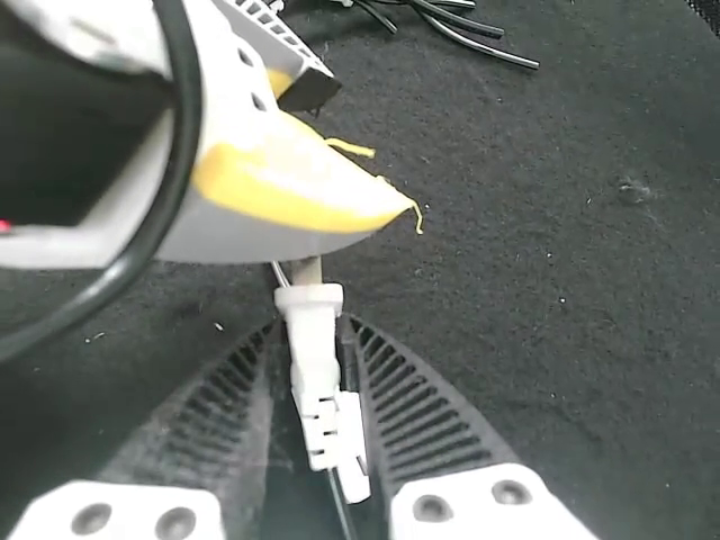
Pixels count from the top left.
What is the distance between the camera and the white two-prong plug at <318, 381> (centimeters)?
Looks like 11.9 cm.
Please compute the straight-line distance between the white two-prong plug at <318, 381> and pixel <397, 23>. Use centimeters.
About 22.8 cm apart.
Which one is more distant from the lens: pixel <303, 80> or pixel <162, 311>?
Pixel <162, 311> is farther.
How much is the distance from pixel <162, 311> to pixel <494, 381> (centimeters)?
roughly 13.2 cm
depth from camera for pixel <83, 232>
Use centimeters.
Maybe 7.8 cm.
